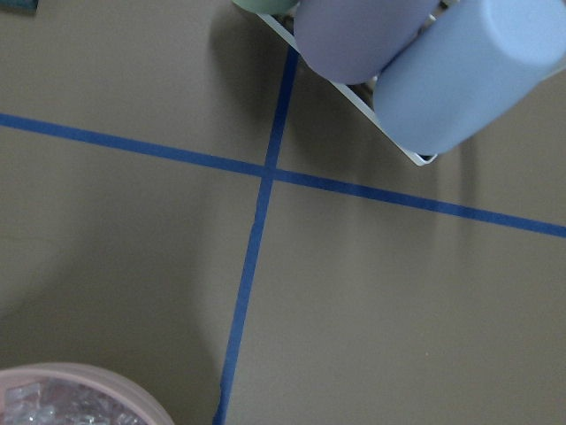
the point at (407,104) depth (from camera): 26.0cm
the point at (264,356) depth from viewpoint: 34.1cm
lens-to-point at (467,57) distance: 21.6cm
